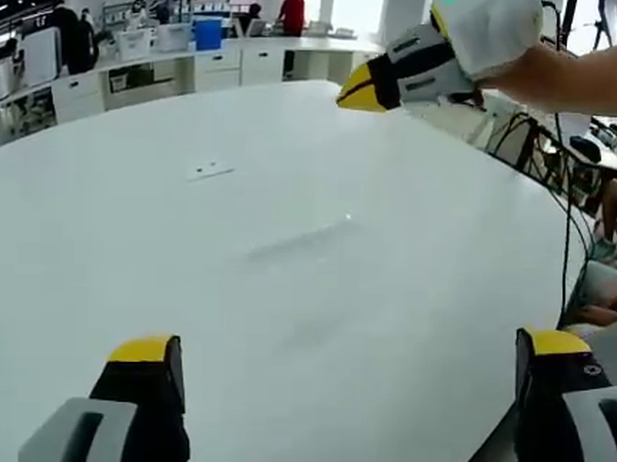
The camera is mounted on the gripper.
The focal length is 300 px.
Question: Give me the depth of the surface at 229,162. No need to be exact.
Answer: around 23 inches

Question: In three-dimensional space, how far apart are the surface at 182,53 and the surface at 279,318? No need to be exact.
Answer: around 96 inches

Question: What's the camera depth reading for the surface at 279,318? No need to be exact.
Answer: around 13 inches

